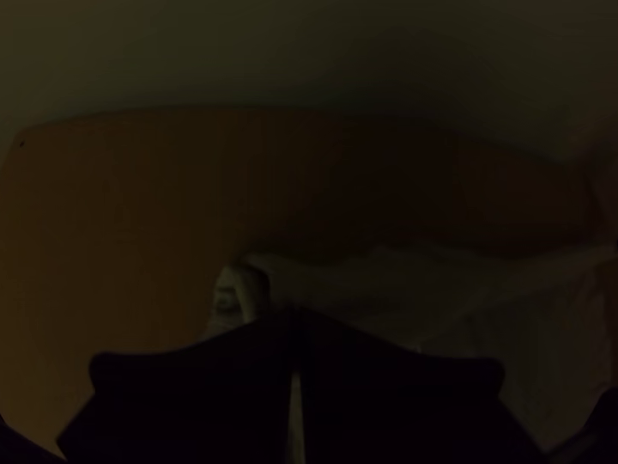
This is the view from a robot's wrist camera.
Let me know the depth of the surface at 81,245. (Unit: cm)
21.6 cm

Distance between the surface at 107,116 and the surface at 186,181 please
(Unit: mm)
170 mm

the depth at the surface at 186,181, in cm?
27.3 cm

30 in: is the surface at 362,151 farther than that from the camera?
no

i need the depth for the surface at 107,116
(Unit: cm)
29.5 cm

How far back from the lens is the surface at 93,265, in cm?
21.0 cm

